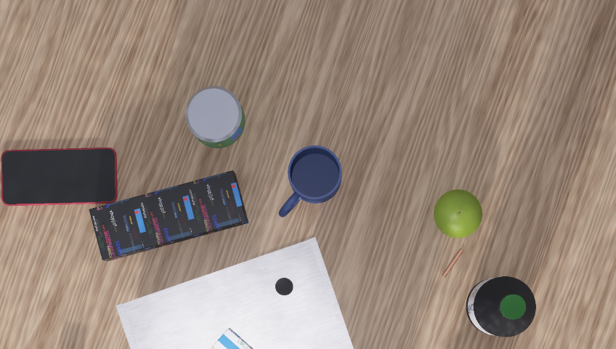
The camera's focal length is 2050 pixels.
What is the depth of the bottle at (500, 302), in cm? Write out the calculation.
Real size ~ 7.3 cm
Opposite edges: (500, 277), (500, 336)
Size in pixels = 336 - 277 = 59 px
Depth = focal length * real size / size in pixels = 2050 * 7.3 / 59 = 253.6 cm
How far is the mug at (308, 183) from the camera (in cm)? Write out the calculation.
Real size ~ 6.8 cm
Opposite edges: (288, 179), (337, 189)
Size in pixels = sqrt((337 - 288)**2 + (189 - 179)**2) = 50 px
Depth = focal length * real size / size in pixels = 2050 * 6.8 / 50 = 278.8 cm
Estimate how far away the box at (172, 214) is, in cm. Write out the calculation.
Real size ~ 19.8 cm
Opposite edges: (96, 235), (241, 196)
Size in pixels = sqrt((241 - 96)**2 + (235 - 196)**2) = 150 px
Depth = focal length * real size / size in pixels = 2050 * 19.8 / 150 = 270.6 cm
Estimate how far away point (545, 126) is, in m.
2.770
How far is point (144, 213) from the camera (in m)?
2.701
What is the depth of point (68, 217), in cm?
277.2
